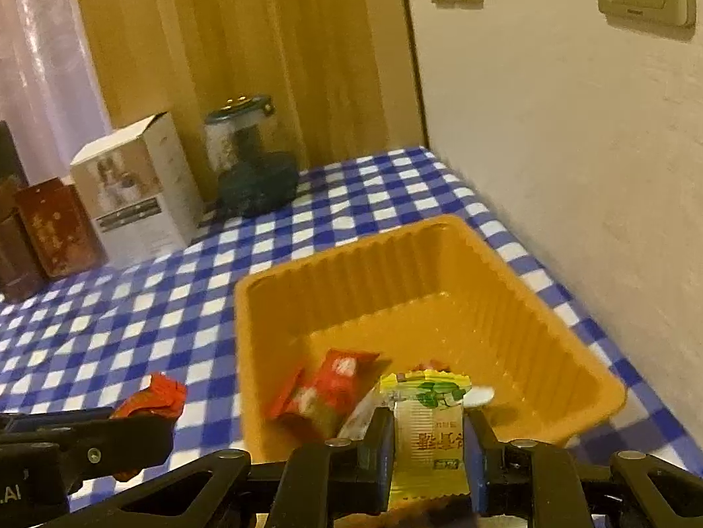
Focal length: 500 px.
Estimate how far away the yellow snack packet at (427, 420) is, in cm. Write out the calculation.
Actual size ≈ 3.8 cm
Edge pixels: (423, 371), (435, 496)
Apparent size = √((435 − 423)² + (496 − 371)²) = 126 px
Depth = focal length × actual size ÷ apparent size = 500 × 3.8 ÷ 126 = 15.1 cm
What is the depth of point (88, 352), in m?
0.489
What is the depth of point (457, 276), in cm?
44.7
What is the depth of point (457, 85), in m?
0.595
